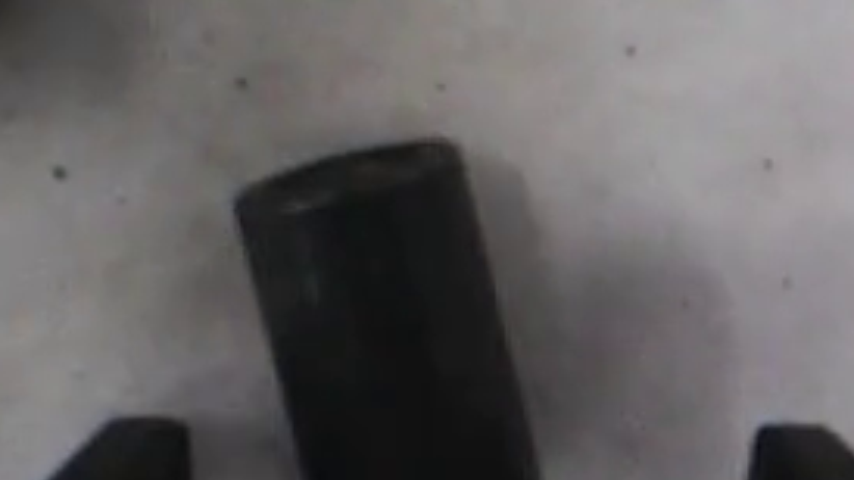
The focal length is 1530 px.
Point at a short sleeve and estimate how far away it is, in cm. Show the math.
Position in the image: (394, 384)
Endpoints: (289, 419), (513, 362)
Size in the image = √((513 − 289)² + (419 − 362)²) = 231 px
Physical size ≈ 1.7 cm
Distance from the camera = focal length × physical size / size in the image = 1530 × 1.7 / 231 = 11.3 cm
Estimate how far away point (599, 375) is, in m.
0.13
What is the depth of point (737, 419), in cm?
13.2
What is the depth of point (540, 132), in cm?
12.6
